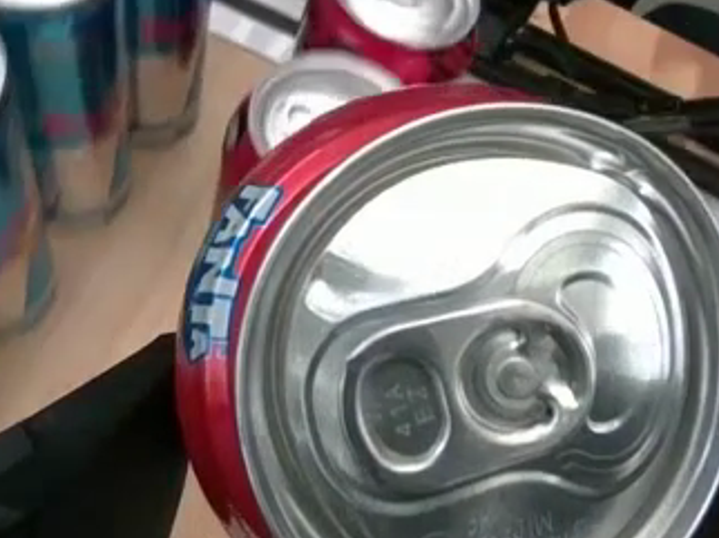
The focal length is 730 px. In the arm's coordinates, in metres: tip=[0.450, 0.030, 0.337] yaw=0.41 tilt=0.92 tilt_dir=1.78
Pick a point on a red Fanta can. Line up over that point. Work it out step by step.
Red Fanta can: pixel (485, 342)
Where the gripper would land: (401, 362)
Offset right in the picture ≈ -0.005 m, ignoring height (the point only appears right of the landing spot because of the viewpoint)
Offset up in the picture ≈ -0.013 m, ignoring height (the point only appears above the landing spot because of the viewpoint)
Picture right, in the arm's axes = (cos(yaw), sin(yaw)) = (cos(0.41), sin(0.41)) = (0.917, 0.399)
Picture up, in the arm's axes = (-sin(yaw), cos(yaw)) = (-0.399, 0.917)
Move = offset right * picture right + offset up * picture up = -0.005 * (0.917, 0.399) + (-0.013) * (-0.399, 0.917) = (0.001, -0.014) m
Goal = tip + move = (0.450, 0.030) + (0.001, -0.014) = (0.451, 0.016) m
Distance to move = sqrt(0.001^2 + (-0.014)^2) = 0.014 m
Lined up before moving (within 0.02 m)? 0.014 < 0.02, so yes
